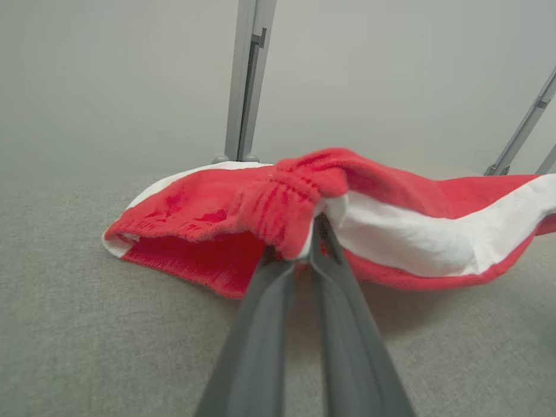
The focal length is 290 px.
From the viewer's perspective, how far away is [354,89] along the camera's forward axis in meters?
0.656

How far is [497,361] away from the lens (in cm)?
19.6

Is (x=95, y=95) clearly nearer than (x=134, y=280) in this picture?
No

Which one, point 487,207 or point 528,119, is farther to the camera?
point 528,119

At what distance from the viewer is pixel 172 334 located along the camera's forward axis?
17.7cm

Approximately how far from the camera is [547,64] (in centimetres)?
82.2

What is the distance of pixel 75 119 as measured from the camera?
50.1 centimetres

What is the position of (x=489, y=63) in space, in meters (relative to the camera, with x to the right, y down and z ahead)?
(0.596, -0.411, 0.742)

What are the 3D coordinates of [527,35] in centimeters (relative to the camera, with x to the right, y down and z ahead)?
(70.5, -49.4, 72.1)

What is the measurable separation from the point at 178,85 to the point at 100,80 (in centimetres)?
11.7

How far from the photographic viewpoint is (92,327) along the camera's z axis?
0.173 meters

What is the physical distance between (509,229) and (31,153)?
2.170 ft

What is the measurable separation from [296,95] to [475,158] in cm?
78.9

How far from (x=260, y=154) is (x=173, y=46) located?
27.3 cm

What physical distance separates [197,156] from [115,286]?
452 mm

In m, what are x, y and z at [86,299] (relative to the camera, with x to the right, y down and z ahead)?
(-0.116, 0.055, 0.187)

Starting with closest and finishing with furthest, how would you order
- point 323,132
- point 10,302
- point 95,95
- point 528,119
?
point 10,302, point 95,95, point 323,132, point 528,119

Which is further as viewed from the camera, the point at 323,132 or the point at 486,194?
the point at 323,132

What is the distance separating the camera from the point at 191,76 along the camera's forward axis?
522 millimetres

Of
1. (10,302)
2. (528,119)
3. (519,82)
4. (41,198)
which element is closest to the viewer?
(10,302)

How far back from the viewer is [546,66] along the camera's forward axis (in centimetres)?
83.0

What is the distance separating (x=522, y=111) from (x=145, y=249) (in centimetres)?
125.8

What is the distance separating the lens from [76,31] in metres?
0.432
